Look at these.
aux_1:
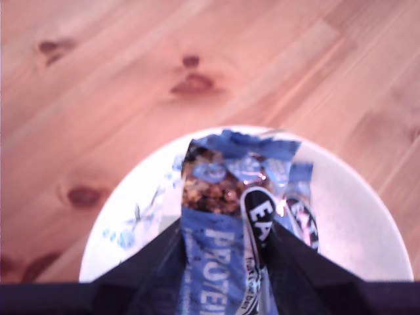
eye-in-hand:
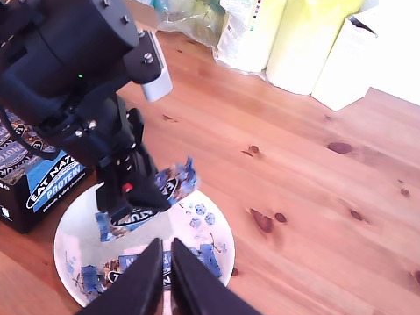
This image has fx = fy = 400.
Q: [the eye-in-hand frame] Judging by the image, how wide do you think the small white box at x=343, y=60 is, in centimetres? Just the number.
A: 7.2
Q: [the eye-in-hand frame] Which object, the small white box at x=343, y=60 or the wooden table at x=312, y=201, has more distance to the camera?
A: small white box
